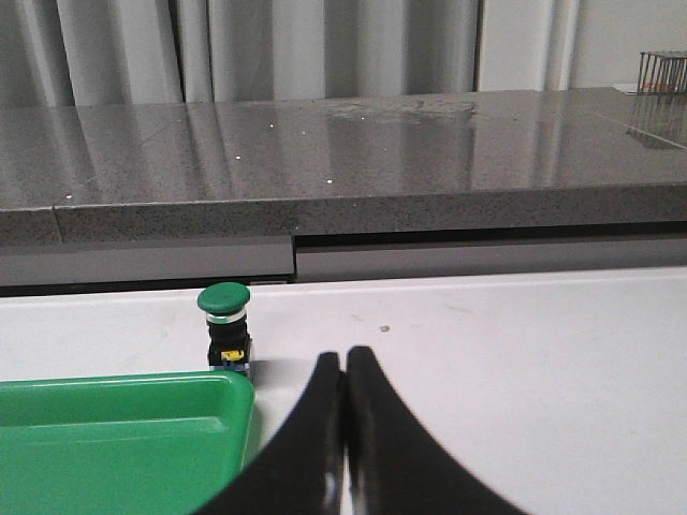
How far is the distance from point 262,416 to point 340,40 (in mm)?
897

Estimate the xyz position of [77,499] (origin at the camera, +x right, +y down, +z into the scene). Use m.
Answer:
(-0.158, 0.153, 0.320)

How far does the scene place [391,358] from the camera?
0.437 meters

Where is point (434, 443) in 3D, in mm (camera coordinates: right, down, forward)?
(14, 29, 77)

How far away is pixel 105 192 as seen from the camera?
548mm

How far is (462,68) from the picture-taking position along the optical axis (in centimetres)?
108.5

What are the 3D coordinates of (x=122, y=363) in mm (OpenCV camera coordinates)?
(-182, 99, 445)

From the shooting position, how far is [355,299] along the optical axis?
525mm

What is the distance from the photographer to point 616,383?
1.319 ft

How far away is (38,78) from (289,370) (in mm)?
980

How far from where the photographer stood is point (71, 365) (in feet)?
1.459

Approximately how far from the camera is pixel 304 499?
6.3 centimetres

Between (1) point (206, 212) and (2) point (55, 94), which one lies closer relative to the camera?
(1) point (206, 212)

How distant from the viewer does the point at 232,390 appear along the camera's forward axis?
374mm

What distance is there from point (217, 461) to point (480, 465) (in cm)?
16.8

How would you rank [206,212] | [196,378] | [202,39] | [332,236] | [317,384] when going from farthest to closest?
[202,39]
[332,236]
[206,212]
[196,378]
[317,384]

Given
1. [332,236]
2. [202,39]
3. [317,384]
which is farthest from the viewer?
[202,39]

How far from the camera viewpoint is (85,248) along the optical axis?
0.539m

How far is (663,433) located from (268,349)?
0.297m

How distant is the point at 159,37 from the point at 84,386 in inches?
33.31

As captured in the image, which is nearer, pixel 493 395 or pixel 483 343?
pixel 493 395

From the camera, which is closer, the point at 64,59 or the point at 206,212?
the point at 206,212

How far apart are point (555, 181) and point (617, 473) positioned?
292 mm
